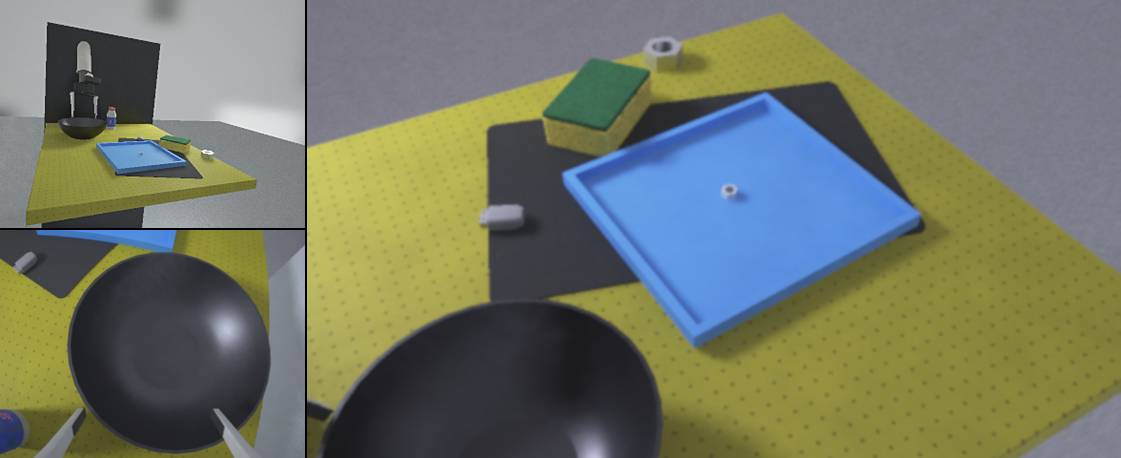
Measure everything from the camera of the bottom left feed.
<question>Now determine: point [68, 365] or point [67, 258], which is farther from the camera?
1. point [68, 365]
2. point [67, 258]</question>
<answer>2. point [67, 258]</answer>
<question>Between point [282, 449] and the plug near [25, 263], what's closest to the camera?
1. point [282, 449]
2. the plug near [25, 263]</question>
<answer>2. the plug near [25, 263]</answer>
<question>distance camera the bowl near [168, 351]
1. 223 millimeters
2. 45 millimeters
3. 130 millimeters
4. 76 millimeters</question>
<answer>1. 223 millimeters</answer>
<question>Tell me how far into the scene point [113, 454] sits, measured from the camera.
1. 447 millimeters
2. 186 millimeters
3. 288 millimeters
4. 120 millimeters</question>
<answer>2. 186 millimeters</answer>
